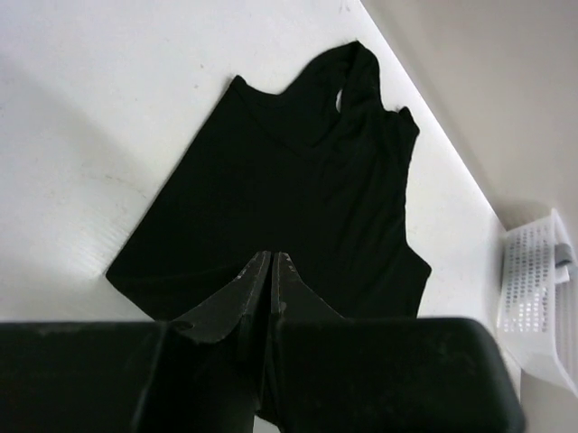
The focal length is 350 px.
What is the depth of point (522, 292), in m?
0.709
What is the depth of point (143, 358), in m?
0.031
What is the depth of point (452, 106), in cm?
66.7
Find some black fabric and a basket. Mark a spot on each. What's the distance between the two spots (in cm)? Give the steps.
Black fabric: pixel (290, 173), depth ≈ 39.2 cm
Basket: pixel (538, 298), depth ≈ 67.5 cm
Offset in the image plane ≈ 52.8 cm
Depth offset = 67.5 - 39.2 = 28.3 cm
Distance = √(offset in the image plane² + depth offset²) = √(52.8² + 28.3²) = 59.9 cm
